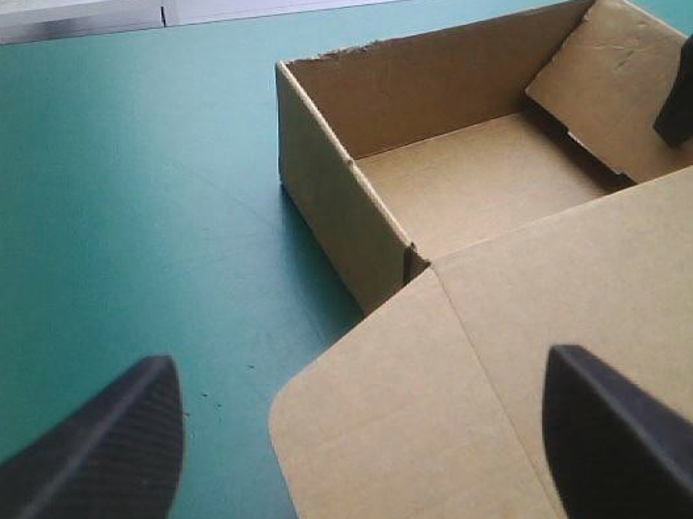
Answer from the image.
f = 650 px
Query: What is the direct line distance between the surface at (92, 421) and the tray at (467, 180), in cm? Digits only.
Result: 43.3
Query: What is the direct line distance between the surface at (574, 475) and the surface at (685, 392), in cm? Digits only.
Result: 22.0
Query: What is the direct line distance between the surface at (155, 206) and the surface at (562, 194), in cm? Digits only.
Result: 30.1
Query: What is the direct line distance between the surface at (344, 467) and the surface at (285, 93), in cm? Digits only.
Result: 24.8
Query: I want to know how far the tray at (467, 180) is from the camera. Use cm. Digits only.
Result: 49.8
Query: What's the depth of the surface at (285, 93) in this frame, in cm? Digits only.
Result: 41.5
